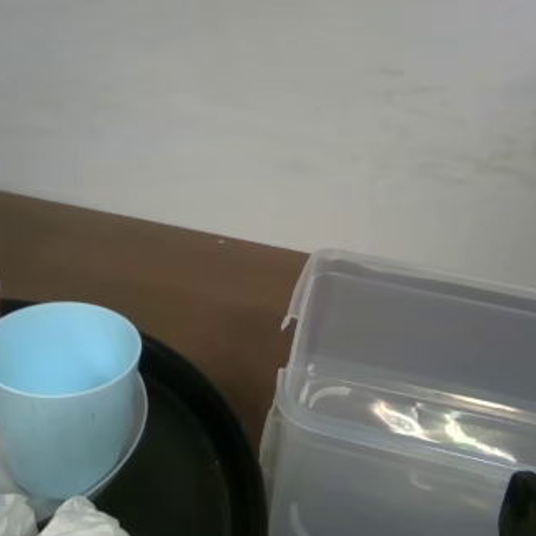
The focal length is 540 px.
If this photo were mirrored left to right, would the blue cup end up on the left half?
Answer:
no
In the camera's view, which direction should the gripper travel to reach the blue cup, right or left?
Answer:
left
